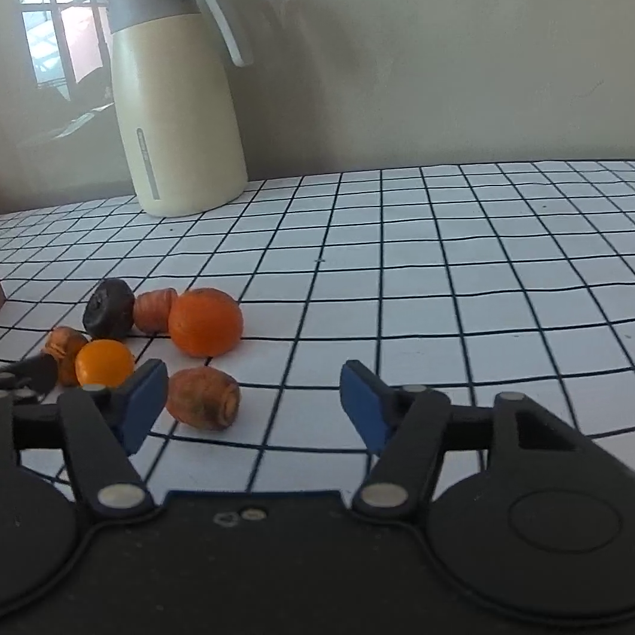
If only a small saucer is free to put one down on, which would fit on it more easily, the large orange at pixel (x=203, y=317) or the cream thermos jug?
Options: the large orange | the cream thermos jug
the large orange
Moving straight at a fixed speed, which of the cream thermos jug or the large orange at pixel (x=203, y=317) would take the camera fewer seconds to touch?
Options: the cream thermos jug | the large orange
the large orange
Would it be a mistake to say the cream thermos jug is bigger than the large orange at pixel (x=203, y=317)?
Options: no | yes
no
